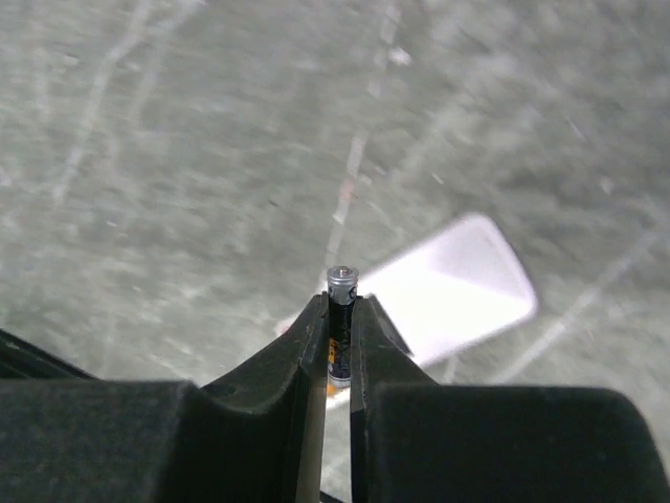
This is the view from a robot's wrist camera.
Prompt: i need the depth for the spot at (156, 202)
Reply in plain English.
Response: The estimated depth of the spot at (156, 202) from the camera is 28 centimetres.

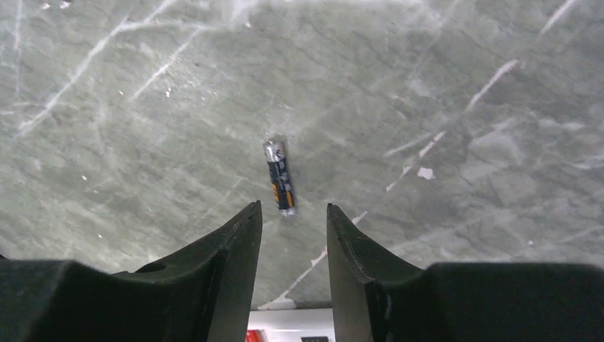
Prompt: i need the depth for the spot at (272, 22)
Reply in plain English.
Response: The estimated depth of the spot at (272, 22) from the camera is 15 centimetres.

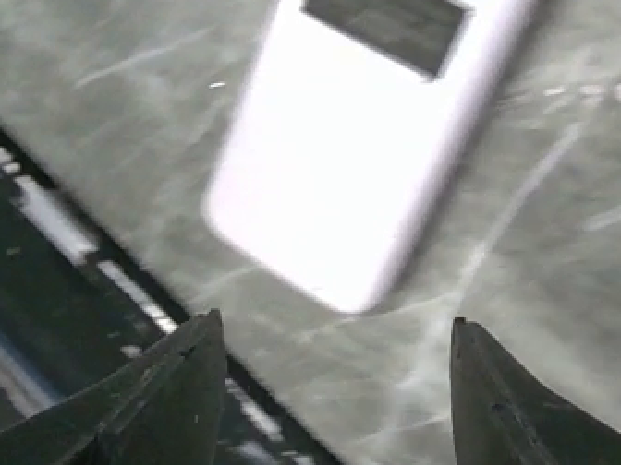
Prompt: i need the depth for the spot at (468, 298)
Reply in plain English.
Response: The estimated depth of the spot at (468, 298) from the camera is 20 centimetres.

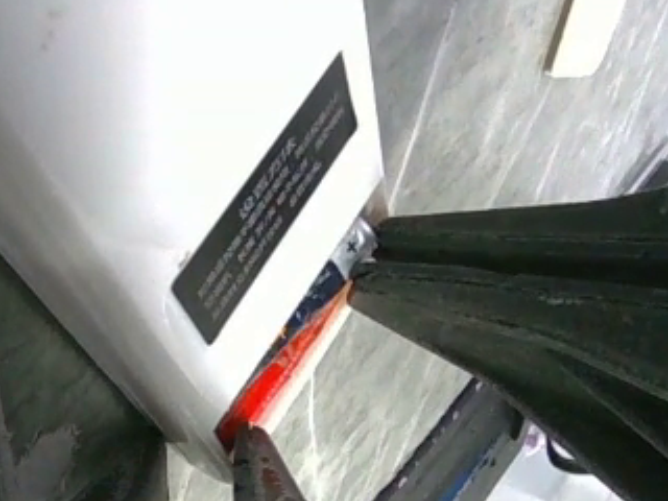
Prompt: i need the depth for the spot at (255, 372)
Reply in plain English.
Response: The estimated depth of the spot at (255, 372) from the camera is 13 centimetres.

